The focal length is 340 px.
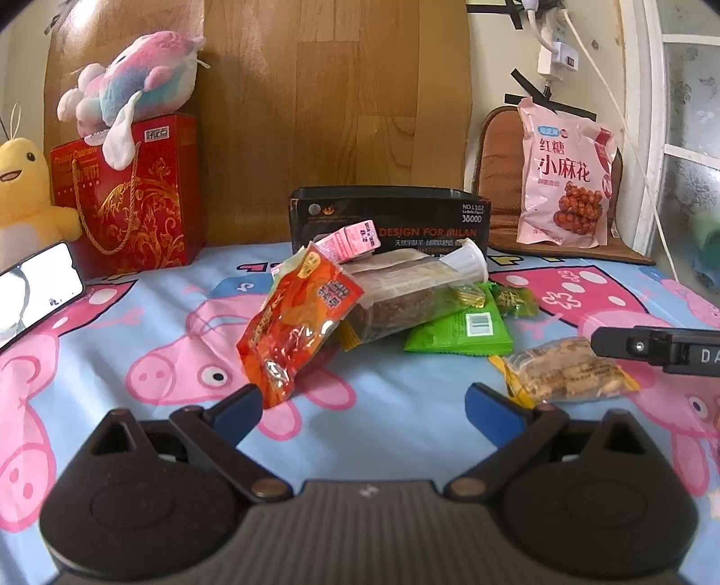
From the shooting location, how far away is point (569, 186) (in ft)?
1.408

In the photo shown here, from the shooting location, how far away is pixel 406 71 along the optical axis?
404mm

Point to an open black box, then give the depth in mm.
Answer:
[391,221], 309 mm

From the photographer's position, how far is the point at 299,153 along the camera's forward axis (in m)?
0.454

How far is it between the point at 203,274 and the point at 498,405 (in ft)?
1.122

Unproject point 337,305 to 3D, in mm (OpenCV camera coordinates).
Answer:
(-16, -2, 174)

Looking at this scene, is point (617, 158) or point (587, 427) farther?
point (617, 158)

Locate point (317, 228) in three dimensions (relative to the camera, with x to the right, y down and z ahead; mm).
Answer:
(-46, -74, 298)

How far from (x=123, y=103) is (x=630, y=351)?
51.2cm

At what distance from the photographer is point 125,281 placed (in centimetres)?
32.9

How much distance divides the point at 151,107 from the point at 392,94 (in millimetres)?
336

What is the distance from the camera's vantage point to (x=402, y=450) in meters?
0.156

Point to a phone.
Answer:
(32, 288)

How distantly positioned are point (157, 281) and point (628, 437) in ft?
1.346

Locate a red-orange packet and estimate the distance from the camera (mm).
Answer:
(293, 328), 185 mm

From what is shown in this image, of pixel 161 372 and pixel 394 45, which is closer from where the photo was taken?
pixel 161 372

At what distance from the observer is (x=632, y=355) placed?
0.141 metres

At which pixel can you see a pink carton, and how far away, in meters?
(355, 238), 0.228 meters

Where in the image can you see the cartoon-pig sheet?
(383, 405)

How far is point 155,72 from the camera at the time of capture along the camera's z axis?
24.6 cm

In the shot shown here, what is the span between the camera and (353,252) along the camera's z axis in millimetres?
228

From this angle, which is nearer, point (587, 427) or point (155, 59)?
point (587, 427)

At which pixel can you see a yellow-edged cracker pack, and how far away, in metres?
[562, 371], 0.174 metres
